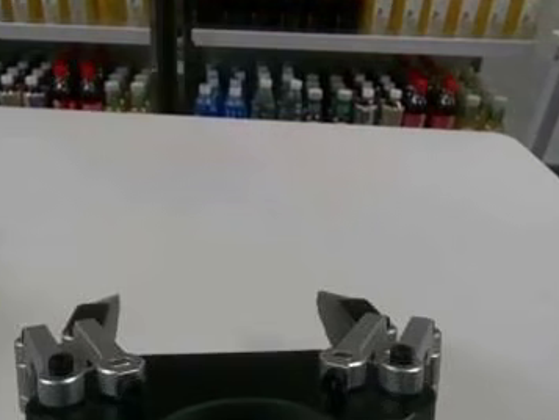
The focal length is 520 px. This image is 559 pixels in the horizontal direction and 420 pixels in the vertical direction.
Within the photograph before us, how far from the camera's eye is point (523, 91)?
1538mm

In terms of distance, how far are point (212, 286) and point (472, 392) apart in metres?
0.172

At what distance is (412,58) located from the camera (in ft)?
5.310

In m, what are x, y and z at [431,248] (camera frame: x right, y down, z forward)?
(0.118, 0.030, 0.419)

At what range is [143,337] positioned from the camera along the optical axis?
0.307m

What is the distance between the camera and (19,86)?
1.390 meters

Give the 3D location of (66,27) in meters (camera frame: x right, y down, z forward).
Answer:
(-0.540, -0.461, 1.280)

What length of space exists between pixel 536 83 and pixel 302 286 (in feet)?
4.475

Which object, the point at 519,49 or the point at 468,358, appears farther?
the point at 519,49

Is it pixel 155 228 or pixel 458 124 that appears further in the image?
pixel 458 124

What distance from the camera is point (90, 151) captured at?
517 millimetres

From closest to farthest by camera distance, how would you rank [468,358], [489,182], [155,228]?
[468,358] → [155,228] → [489,182]

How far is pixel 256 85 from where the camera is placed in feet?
4.864

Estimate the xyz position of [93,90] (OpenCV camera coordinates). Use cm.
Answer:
(-50.8, -32.5, 137.9)

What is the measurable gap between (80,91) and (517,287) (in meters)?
1.292

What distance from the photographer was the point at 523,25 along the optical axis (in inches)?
55.10

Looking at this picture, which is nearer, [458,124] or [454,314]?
[454,314]

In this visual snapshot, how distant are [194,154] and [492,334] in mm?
322

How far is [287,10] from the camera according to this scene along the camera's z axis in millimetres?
1356

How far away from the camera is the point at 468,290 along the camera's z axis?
0.375 metres

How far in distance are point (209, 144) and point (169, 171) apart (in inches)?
2.79

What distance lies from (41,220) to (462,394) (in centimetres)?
32.9

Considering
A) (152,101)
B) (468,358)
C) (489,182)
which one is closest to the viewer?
(468,358)
